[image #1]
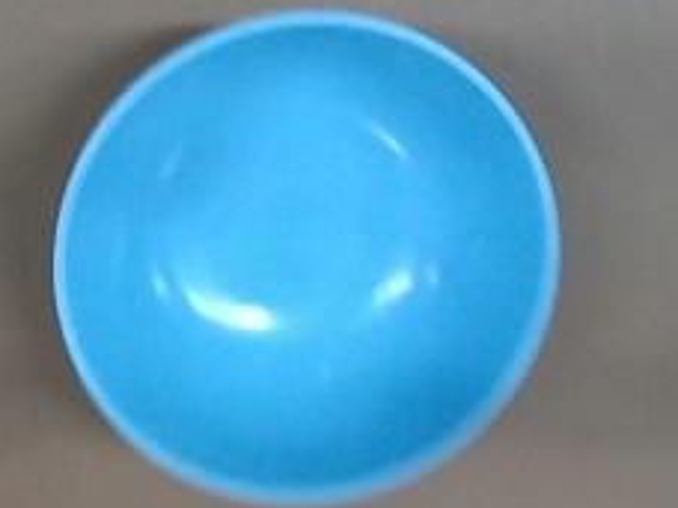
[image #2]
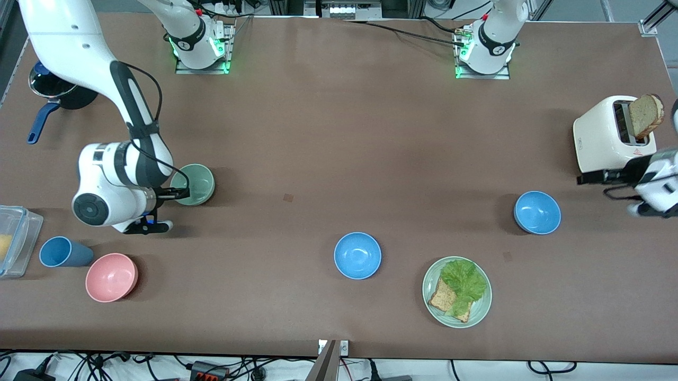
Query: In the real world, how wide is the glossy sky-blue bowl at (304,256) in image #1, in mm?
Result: About 136 millimeters
